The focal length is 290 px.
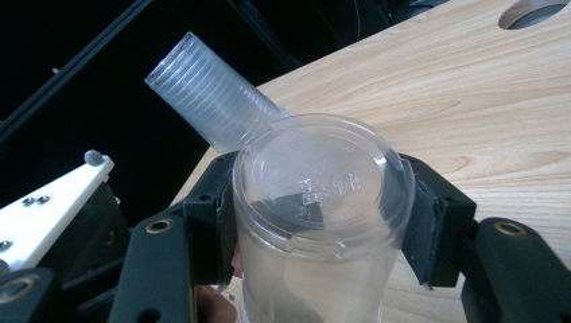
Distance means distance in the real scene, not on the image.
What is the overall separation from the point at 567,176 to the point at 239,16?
4.911 ft

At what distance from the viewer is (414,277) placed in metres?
0.184

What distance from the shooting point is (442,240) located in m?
0.075

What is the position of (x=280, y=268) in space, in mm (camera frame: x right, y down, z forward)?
(-1, 30, 82)

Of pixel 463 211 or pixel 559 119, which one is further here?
pixel 559 119

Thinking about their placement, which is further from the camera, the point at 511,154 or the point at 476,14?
the point at 476,14

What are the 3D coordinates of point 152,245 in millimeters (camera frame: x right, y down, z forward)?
(-29, 19, 64)

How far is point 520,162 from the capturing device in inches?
7.24

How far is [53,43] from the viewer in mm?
1074

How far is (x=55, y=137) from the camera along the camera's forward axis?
1.058 m

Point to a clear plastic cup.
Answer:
[317,195]

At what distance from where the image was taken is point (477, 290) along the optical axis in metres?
0.067

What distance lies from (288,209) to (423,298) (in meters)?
0.140

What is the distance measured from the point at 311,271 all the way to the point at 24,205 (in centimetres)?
12.1

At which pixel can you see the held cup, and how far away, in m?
(216,101), 0.209 m

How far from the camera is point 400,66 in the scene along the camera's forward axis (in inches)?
13.45

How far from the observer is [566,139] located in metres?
0.174

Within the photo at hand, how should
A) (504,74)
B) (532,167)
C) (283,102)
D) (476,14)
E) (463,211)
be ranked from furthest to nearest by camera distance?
1. (283,102)
2. (476,14)
3. (504,74)
4. (532,167)
5. (463,211)

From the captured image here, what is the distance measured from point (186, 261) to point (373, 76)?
361mm
